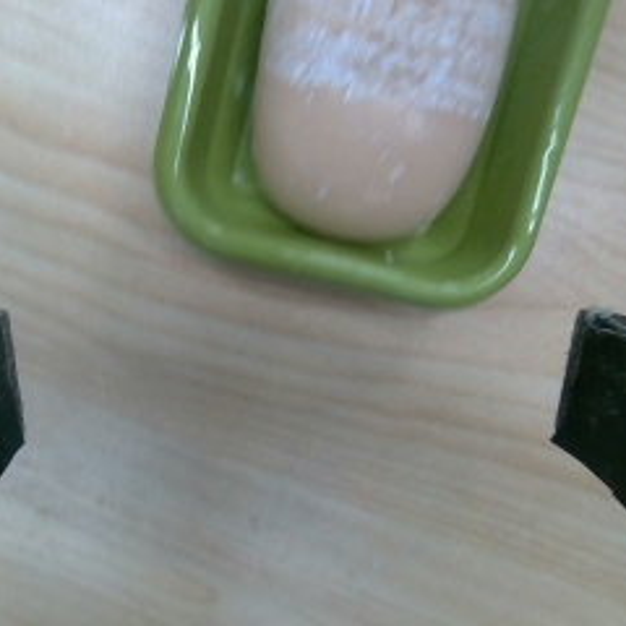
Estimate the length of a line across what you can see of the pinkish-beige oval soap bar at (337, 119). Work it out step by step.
Physical span ≈ 5.2 cm
Endpoints: (254, 119), (486, 119)
Span in the image = 486 − 254 = 232 px
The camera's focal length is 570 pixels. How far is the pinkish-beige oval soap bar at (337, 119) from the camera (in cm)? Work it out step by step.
Distance from the camera = focal length × physical span / span in the image = 570 × 5.2 / 232 = 12.8 cm
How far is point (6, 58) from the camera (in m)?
0.158
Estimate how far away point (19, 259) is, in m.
0.167
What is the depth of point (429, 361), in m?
0.177
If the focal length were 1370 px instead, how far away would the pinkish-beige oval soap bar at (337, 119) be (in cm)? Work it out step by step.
Distance from the camera = focal length × physical span / span in the image = 1370 × 5.2 / 232 = 30.7 cm
